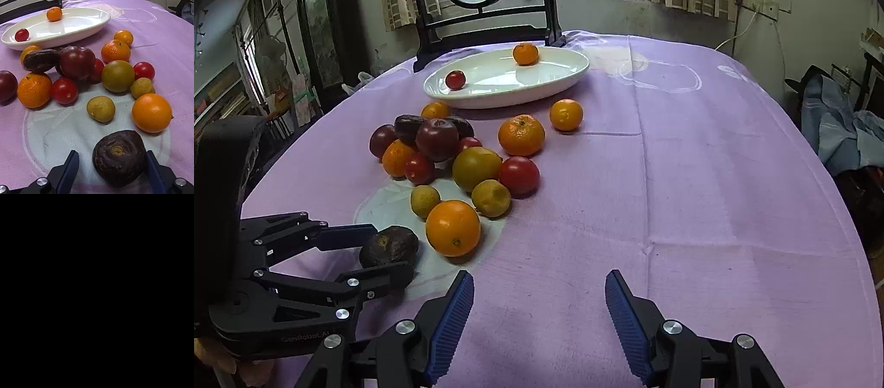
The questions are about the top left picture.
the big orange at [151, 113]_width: 4 centimetres
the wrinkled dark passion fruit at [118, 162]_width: 4 centimetres
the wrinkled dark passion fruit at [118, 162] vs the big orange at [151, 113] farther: the big orange
